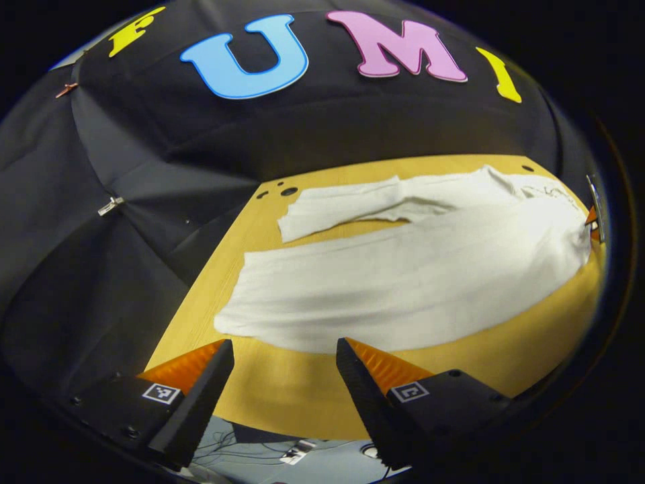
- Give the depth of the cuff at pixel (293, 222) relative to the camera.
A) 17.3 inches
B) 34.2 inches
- A)
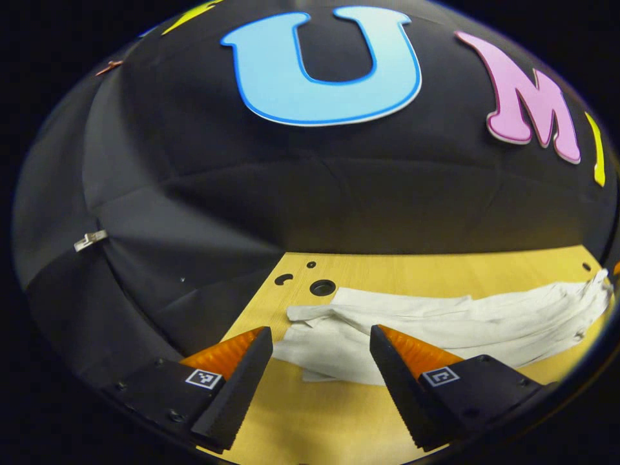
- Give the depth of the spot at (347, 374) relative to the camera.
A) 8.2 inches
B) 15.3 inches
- A)
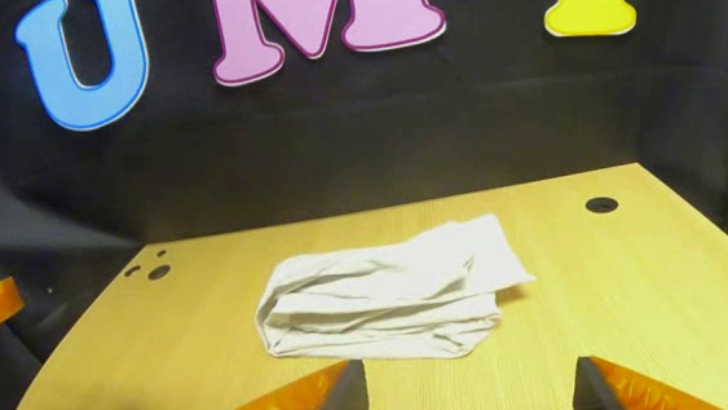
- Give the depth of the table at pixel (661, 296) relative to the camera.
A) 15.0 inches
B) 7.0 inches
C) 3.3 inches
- A)
